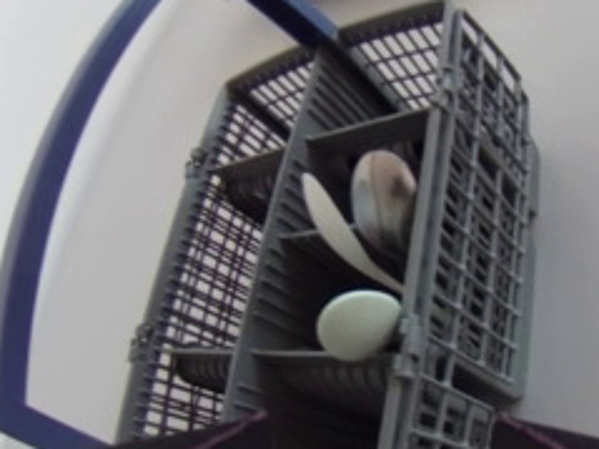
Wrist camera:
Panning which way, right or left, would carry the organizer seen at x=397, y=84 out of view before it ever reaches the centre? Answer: left
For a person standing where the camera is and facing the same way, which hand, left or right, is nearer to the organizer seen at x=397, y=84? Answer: right
